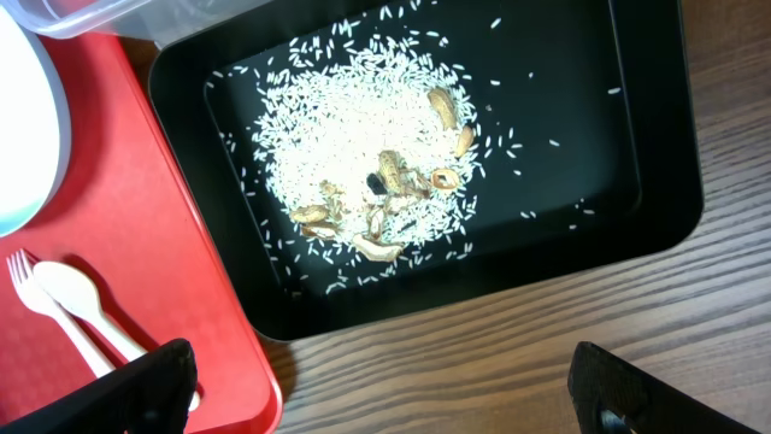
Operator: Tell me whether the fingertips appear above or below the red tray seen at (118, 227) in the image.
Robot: Below.
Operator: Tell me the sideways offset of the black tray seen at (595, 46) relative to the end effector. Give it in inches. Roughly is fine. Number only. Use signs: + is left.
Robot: -5
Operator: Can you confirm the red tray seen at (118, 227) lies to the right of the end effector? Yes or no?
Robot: No.
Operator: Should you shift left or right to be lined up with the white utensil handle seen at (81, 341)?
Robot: left
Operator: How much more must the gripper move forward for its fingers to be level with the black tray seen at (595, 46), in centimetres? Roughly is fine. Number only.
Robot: 17
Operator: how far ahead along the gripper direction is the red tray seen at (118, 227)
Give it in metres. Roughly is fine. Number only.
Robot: 0.18
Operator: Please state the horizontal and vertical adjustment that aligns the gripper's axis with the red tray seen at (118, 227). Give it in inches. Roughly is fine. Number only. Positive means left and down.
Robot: [8, 2]
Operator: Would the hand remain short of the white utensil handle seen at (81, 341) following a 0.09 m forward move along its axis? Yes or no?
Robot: Yes.
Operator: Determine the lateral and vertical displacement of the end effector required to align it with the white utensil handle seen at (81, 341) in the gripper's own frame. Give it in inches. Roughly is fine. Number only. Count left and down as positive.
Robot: [9, 6]
